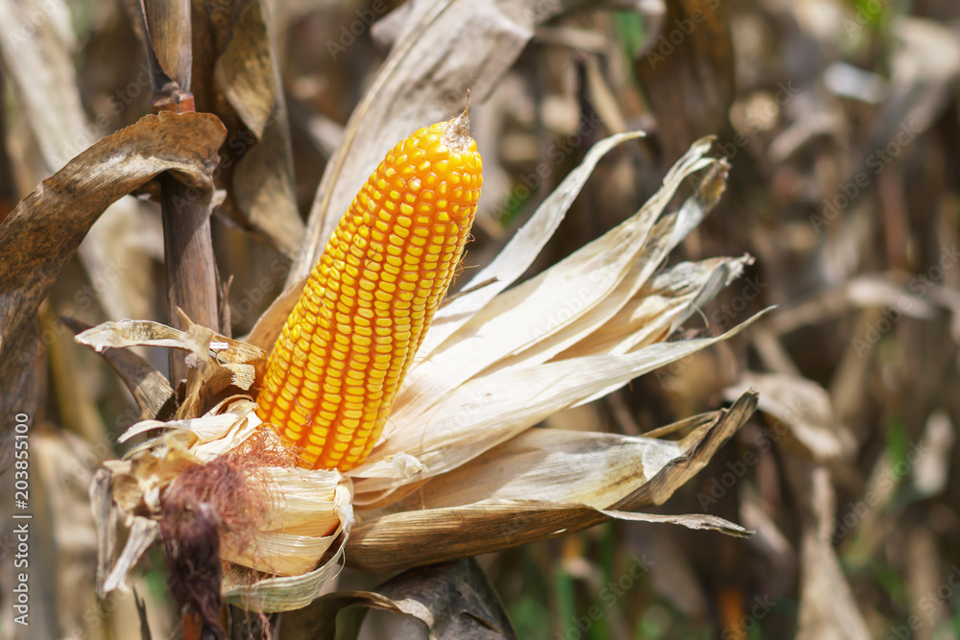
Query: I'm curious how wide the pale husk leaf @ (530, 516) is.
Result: Best guess: 4.2 centimeters.
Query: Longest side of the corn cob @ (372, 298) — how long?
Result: 15.3 centimeters end to end.
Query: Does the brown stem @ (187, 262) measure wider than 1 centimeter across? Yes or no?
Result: Yes
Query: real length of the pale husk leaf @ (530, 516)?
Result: Probably 18.7 centimeters.
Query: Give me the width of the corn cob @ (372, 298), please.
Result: Somewhere near 5.0 centimeters.
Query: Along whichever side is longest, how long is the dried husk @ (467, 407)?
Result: Around 31.4 centimeters long.
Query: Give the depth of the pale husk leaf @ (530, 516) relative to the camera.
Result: Depth: 35.1 centimeters.
